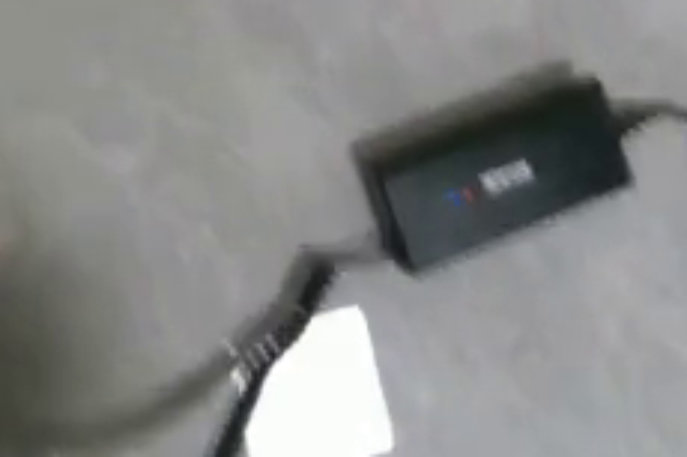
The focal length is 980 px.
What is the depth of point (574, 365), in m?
0.85
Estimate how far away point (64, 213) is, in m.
0.78
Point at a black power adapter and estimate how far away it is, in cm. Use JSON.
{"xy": [512, 156], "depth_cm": 78.3}
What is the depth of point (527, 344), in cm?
83.7
